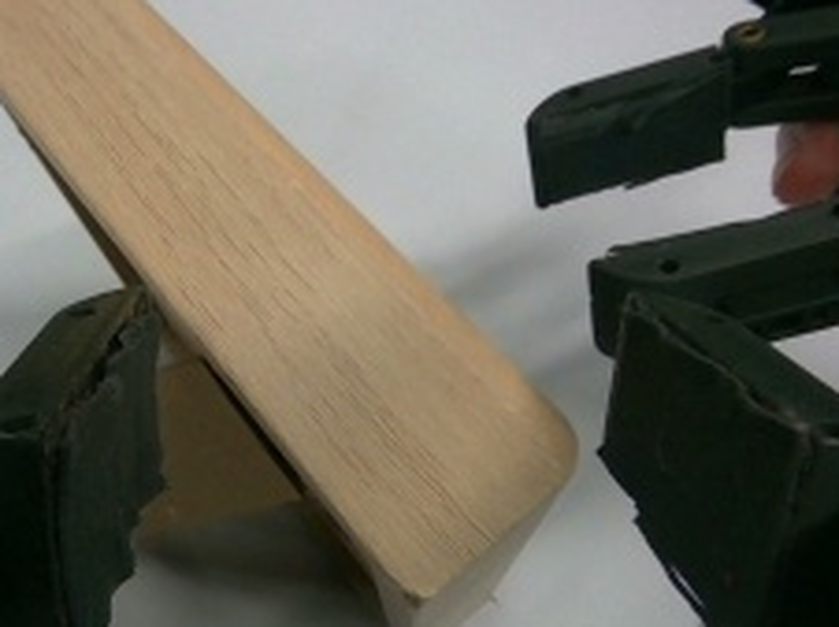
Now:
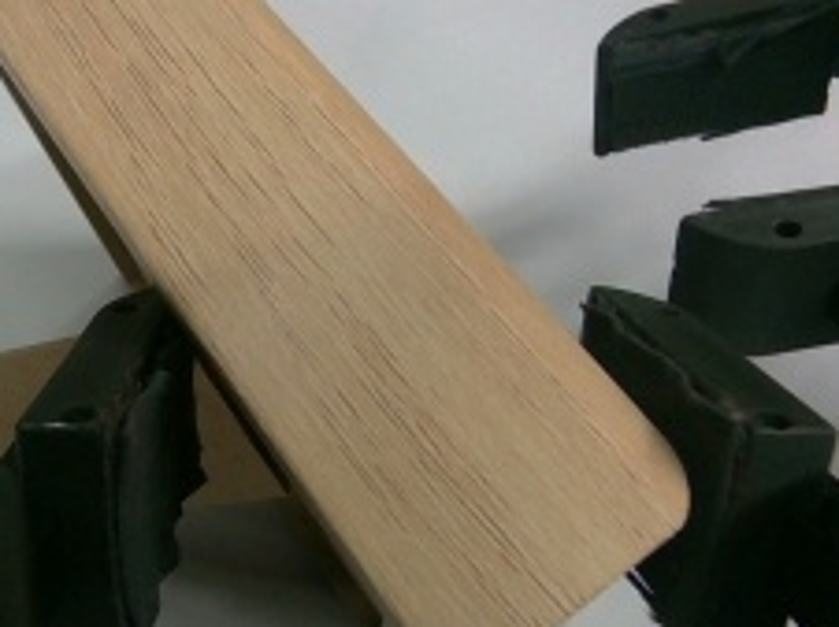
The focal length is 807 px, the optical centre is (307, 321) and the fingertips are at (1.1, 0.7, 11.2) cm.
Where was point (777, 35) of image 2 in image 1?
[671, 103]
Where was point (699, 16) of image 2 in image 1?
[607, 92]
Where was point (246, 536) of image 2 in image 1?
[268, 544]
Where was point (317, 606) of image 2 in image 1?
[336, 603]
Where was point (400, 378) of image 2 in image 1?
[366, 386]
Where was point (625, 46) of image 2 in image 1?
[548, 121]
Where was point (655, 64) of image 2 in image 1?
[573, 134]
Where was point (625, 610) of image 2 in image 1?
[623, 595]
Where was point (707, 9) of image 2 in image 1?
[613, 86]
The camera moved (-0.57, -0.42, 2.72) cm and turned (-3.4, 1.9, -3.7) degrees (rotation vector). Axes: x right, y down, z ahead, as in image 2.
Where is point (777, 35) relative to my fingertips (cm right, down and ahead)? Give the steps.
Same point in image 1: (671, 103)
Lens distortion: small
Without the rotation = (671, 103) rotated by (3.4, -1.9, 3.7) degrees = (660, 78)
Disparity in x = 660 - 777 = -117 px
Pixels from centre = 660 - 307 = 353 px
Depth = (focal length * move right - pixels from centre * move ahead) / disparity = (807 * (-0.57) - 353 * 2.72) / (-117) = (-459.99 - 960.16) / (-117) = -1420.15 / (-117) = 12.1 cm
Right of the camera = (x - centre x) * depth / focal length = (777 - 307) * 12.1 / 807 = 7.0 cm
Down from the camera = (y - centre y) * depth / focal length = (35 - 321) * 12.1 / 807 = -4.3 cm
From the fingertips = (right, down, depth) - fingertips = (7.0, -4.3, 12.1) - (1.1, 0.7, 11.2) = (5.9, -5.0, 0.9) cm
If I closed now, would that point be between the fingertips? no
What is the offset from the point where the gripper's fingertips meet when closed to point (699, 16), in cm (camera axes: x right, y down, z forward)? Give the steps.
Same point in image 1: (607, 92)
Lens distortion: small
Without the rotation = (607, 92) rotated by (3.4, -1.9, 3.7) degrees = (598, 62)
Disparity in x = 598 - 699 = -101 px
Pixels from centre = 598 - 307 = 291 px
Depth = (focal length * move right - pixels from centre * move ahead) / disparity = (807 * (-0.57) - 291 * 2.72) / (-101) = (-459.99 - 791.52) / (-101) = -1251.51 / (-101) = 12.4 cm
Right of the camera = (x - centre x) * depth / focal length = (699 - 307) * 12.4 / 807 = 6.0 cm
Down from the camera = (y - centre y) * depth / focal length = (16 - 321) * 12.4 / 807 = -4.7 cm
From the fingertips = (right, down, depth) - fingertips = (6.0, -4.7, 12.4) - (1.1, 0.7, 11.2) = (4.9, -5.4, 1.2) cm
If I closed now, would that point be between the fingertips? no
